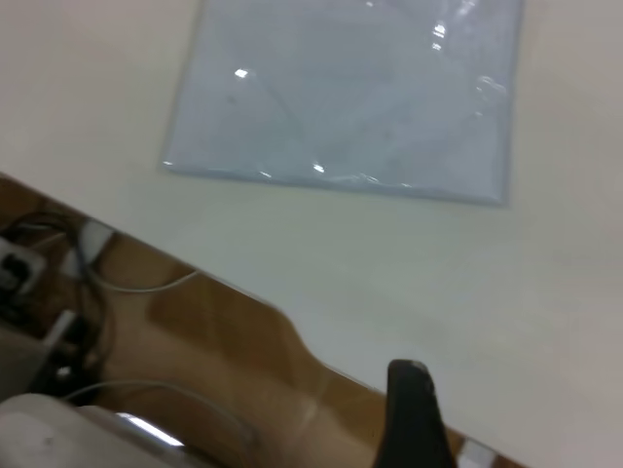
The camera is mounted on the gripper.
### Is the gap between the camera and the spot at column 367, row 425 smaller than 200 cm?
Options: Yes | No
Yes

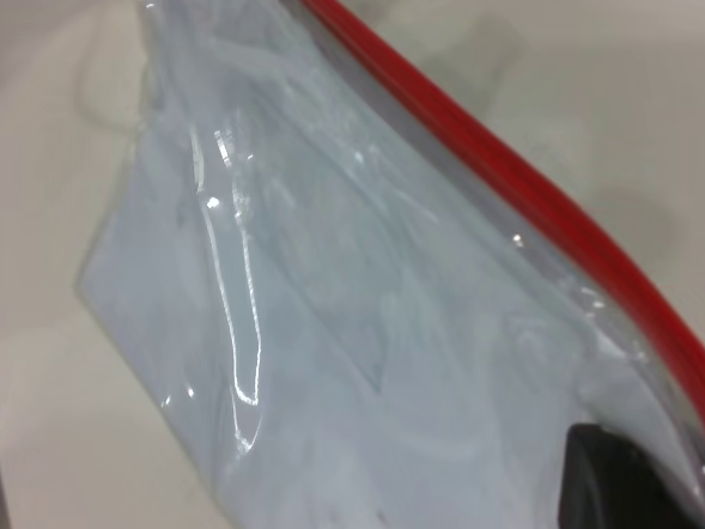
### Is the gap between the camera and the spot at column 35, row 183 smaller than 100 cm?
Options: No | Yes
Yes

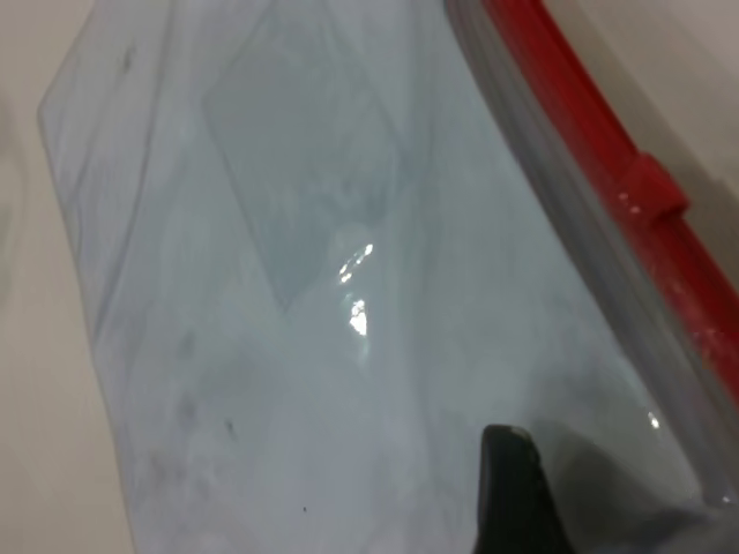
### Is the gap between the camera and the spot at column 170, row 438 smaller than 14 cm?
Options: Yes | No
No

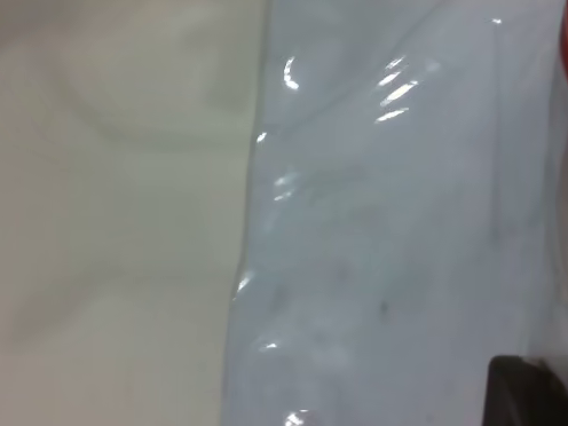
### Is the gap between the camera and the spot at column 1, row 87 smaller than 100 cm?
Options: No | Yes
Yes

